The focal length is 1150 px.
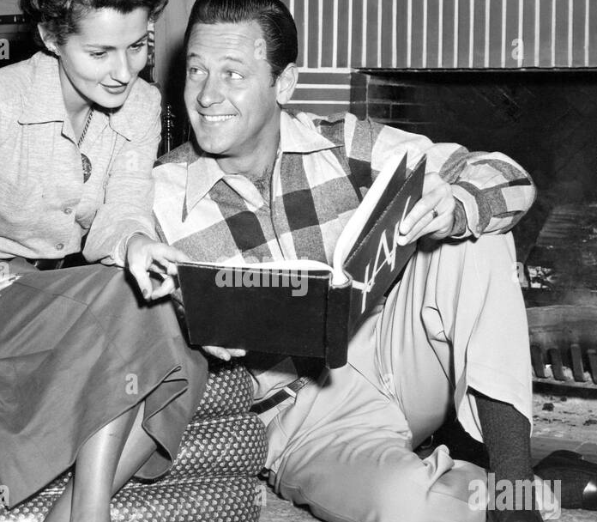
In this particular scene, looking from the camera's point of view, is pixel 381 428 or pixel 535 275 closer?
pixel 381 428

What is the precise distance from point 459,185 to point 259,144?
337mm

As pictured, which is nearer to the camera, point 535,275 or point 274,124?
point 274,124

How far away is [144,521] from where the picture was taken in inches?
72.9

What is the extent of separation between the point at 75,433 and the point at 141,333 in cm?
18

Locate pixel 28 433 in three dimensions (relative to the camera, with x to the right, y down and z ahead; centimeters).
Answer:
(-40, 26, 169)

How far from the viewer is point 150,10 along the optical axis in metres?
1.89

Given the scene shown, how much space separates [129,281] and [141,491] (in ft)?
1.26

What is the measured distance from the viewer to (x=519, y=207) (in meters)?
1.84

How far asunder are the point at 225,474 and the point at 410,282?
0.46m

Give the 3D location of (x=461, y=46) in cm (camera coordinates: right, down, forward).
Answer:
(36, -47, 255)

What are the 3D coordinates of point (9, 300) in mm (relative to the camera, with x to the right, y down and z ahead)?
(-446, 62, 1757)

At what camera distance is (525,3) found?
8.20ft

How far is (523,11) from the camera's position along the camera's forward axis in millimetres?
2499

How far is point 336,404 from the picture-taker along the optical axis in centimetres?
202

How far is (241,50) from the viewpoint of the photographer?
72.3 inches

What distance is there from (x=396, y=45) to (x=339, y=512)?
3.73 ft

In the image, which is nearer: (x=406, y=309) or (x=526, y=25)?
(x=406, y=309)

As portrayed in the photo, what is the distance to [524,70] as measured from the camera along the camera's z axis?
2.66 metres

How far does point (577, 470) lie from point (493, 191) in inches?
25.3

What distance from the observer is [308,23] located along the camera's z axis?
2.68m
